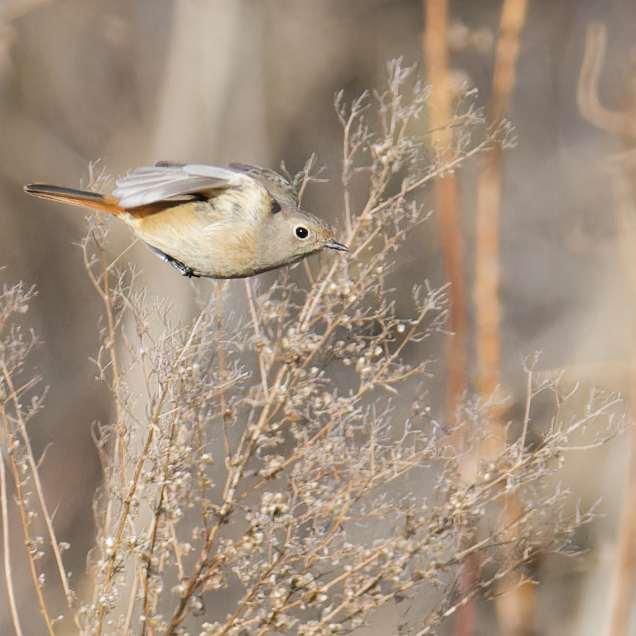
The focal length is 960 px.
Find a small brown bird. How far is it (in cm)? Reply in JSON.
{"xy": [210, 217], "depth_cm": 40.3}
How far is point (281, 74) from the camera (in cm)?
44.8
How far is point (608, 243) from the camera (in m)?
0.45
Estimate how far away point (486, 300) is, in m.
0.45
